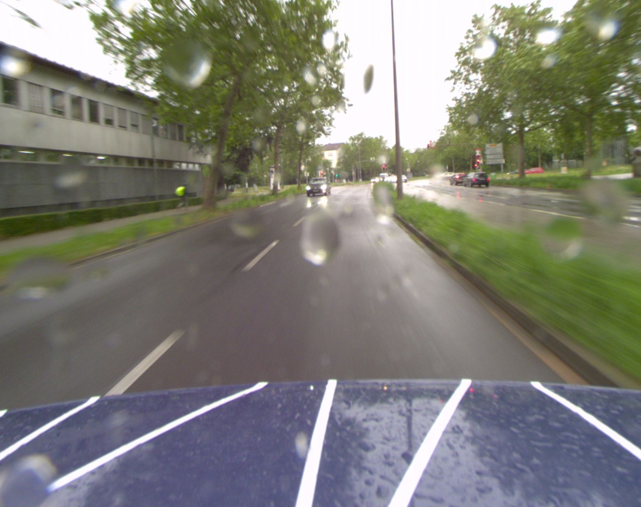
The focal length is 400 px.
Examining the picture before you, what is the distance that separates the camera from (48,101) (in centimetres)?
2112

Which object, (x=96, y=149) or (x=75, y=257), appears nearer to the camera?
(x=75, y=257)

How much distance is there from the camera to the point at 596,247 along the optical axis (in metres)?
7.96

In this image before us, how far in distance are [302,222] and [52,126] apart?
1672cm

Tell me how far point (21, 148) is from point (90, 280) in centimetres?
1734

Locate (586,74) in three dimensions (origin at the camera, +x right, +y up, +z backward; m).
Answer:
(13.23, 8.77, -17.93)

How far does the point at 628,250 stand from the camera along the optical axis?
7539 mm

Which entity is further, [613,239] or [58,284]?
[613,239]

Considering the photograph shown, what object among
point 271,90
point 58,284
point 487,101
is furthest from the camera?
point 487,101

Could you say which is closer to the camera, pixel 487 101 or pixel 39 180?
pixel 39 180

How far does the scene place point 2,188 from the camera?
1954 cm

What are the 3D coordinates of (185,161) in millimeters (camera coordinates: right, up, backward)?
(-12685, 8793, -36992)

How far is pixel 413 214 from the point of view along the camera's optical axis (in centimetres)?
1201

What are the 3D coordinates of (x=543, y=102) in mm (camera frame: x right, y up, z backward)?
(17088, 11398, -28067)

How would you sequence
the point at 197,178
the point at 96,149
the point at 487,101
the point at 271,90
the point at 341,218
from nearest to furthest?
the point at 341,218 < the point at 271,90 < the point at 96,149 < the point at 487,101 < the point at 197,178

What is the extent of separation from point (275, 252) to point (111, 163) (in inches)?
922

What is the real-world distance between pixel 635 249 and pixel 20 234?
18.3 metres

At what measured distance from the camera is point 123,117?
27606 millimetres

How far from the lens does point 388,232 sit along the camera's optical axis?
1141 centimetres

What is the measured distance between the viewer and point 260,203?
24651 mm

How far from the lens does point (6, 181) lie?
19.7 metres

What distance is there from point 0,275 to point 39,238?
8.16 m

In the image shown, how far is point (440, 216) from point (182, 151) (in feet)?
103
